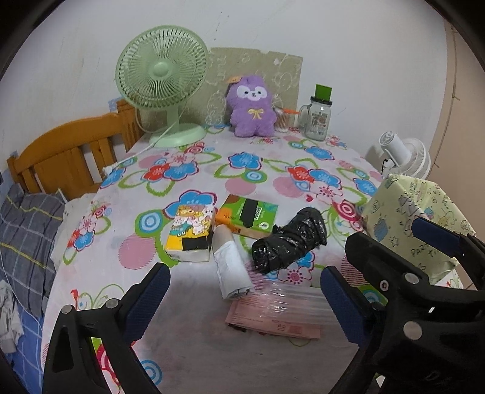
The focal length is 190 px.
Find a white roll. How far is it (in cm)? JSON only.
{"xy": [230, 267], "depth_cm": 18.7}
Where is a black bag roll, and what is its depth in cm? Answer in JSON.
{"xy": [289, 241], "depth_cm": 20.5}
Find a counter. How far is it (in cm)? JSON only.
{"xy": [249, 158], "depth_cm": 41.2}
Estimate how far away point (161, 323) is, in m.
0.15
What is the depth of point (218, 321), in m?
0.16
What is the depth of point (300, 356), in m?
0.13
